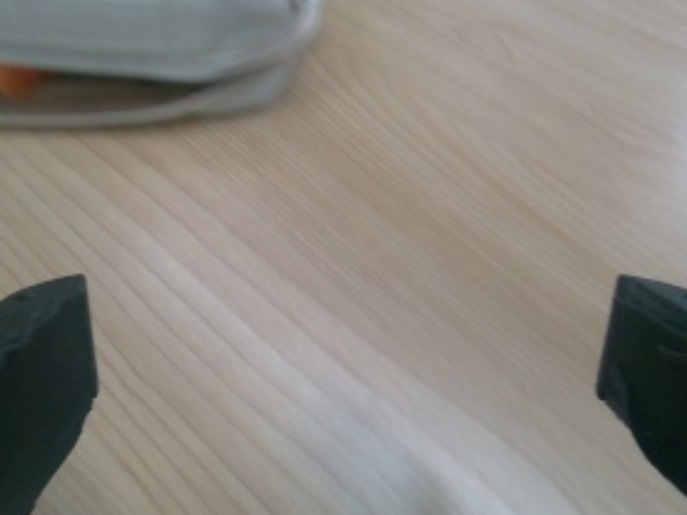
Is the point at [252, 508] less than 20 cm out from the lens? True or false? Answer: true
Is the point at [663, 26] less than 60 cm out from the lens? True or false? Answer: true
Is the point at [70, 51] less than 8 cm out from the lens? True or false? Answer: false
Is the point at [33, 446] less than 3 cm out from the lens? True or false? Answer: false
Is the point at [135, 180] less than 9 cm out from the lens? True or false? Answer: false
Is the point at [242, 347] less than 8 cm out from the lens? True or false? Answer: false
